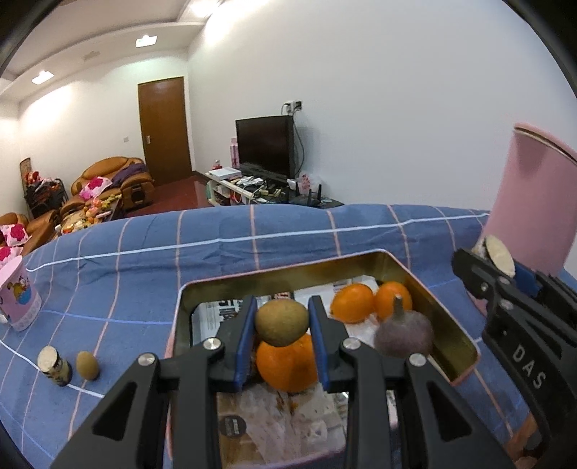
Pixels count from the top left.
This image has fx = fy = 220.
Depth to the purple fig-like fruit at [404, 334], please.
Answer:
The purple fig-like fruit at [404, 334] sits about 0.126 metres away.
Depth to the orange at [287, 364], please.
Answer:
The orange at [287, 364] sits about 0.123 metres away.
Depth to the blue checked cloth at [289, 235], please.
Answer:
The blue checked cloth at [289, 235] sits about 0.241 metres away.
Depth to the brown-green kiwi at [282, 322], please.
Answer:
The brown-green kiwi at [282, 322] sits about 0.102 metres away.
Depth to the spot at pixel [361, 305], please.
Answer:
The spot at pixel [361, 305] sits about 0.175 metres away.
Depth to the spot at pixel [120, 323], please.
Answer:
The spot at pixel [120, 323] sits about 0.181 metres away.
